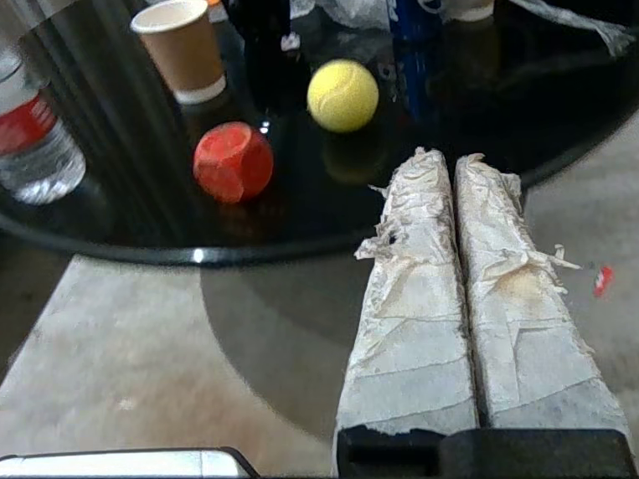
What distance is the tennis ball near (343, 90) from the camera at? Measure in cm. 49.2 centimetres
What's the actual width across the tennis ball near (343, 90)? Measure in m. 0.066 metres
